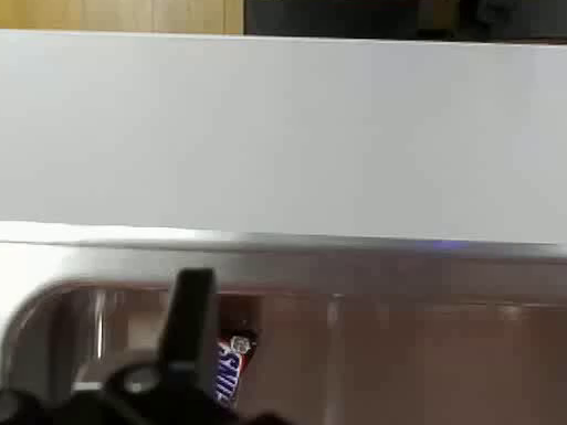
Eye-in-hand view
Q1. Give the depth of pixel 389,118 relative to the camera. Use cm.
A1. 51.0

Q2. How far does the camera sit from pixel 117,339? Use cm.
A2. 57.8

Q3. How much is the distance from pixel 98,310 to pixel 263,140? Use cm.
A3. 17.4

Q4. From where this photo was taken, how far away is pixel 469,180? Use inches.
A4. 20.0

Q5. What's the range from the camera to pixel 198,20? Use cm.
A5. 163.6

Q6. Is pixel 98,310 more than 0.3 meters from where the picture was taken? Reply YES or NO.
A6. YES

